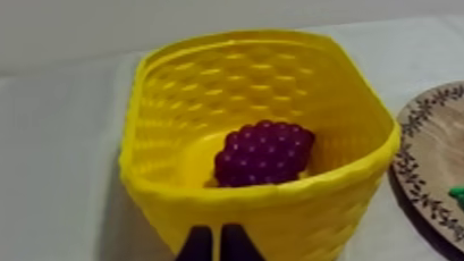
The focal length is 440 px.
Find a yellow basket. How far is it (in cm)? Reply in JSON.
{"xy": [221, 81], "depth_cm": 45.5}
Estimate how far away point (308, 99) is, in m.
0.44
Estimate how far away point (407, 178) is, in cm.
37.9
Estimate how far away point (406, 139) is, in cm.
42.4
